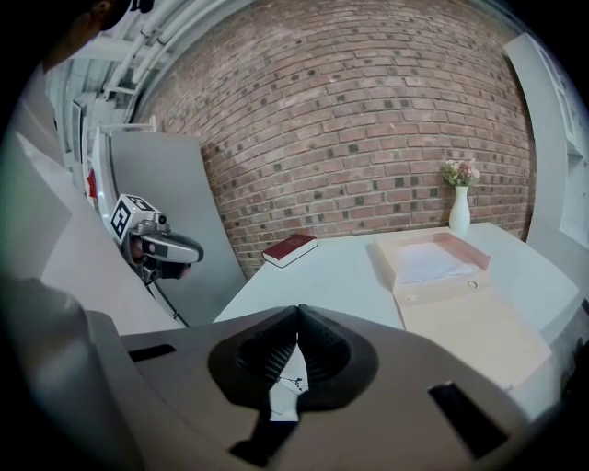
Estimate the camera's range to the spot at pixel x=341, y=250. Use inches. Around 23.3 in.
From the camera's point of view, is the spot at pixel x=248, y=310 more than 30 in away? no
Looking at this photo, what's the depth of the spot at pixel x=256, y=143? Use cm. It's 64.5 cm away.
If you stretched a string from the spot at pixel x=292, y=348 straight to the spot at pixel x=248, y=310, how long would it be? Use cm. I'd say 34.8 cm.
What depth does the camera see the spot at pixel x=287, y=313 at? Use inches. Depth: 3.8 in.
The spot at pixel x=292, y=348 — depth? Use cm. That's 9.7 cm.
